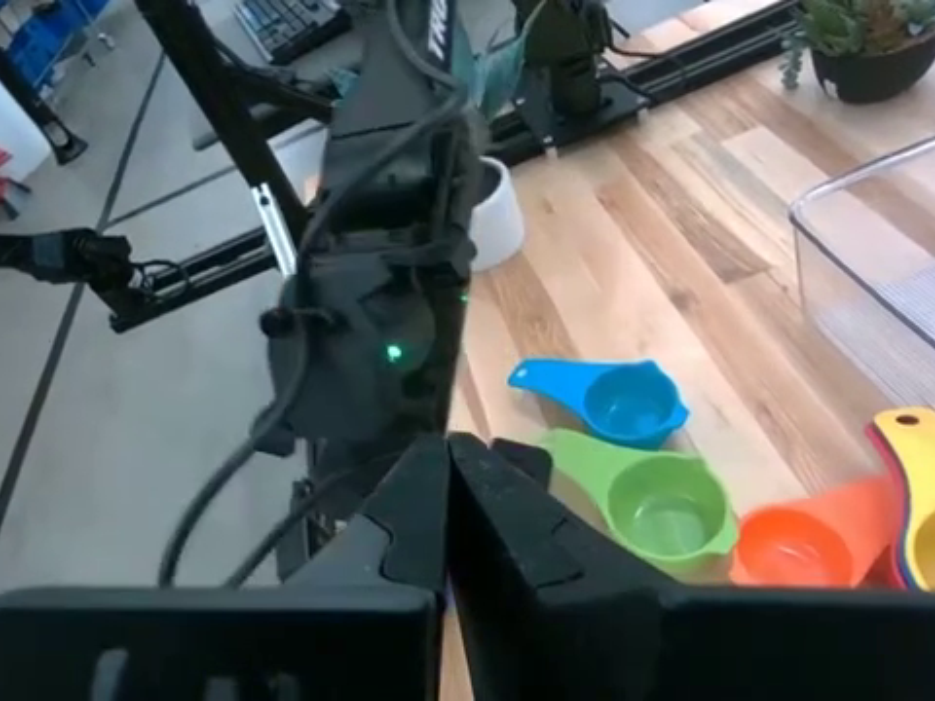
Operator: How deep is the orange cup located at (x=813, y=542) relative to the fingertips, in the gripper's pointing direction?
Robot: It's 203 mm.
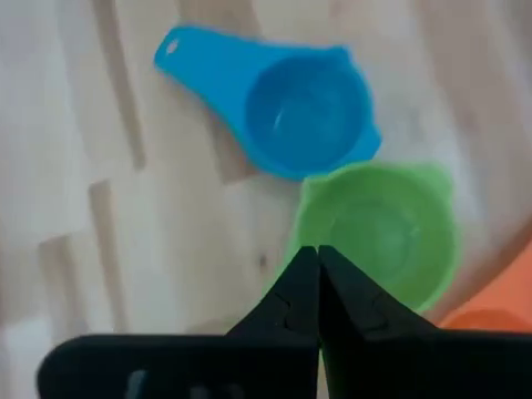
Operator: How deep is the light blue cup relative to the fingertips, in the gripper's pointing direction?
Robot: It's 113 mm.
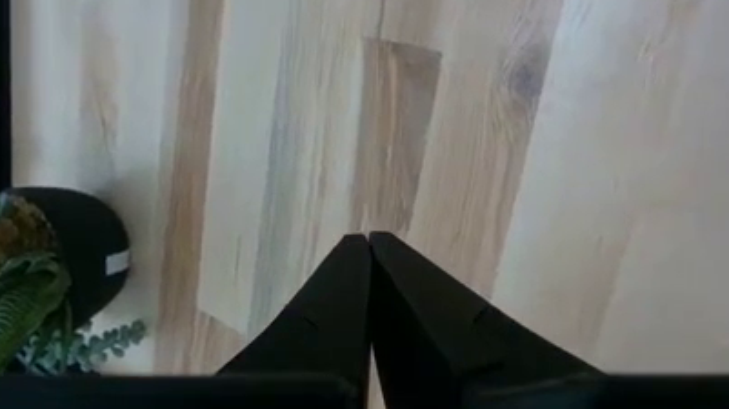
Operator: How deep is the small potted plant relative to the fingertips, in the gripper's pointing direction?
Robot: It's 208 mm.
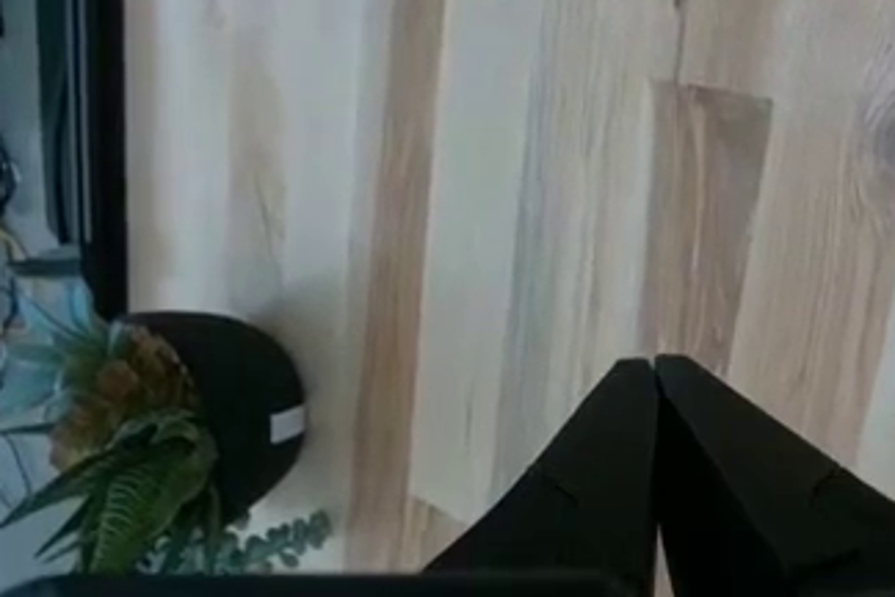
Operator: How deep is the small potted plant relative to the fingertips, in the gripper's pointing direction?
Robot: It's 205 mm.
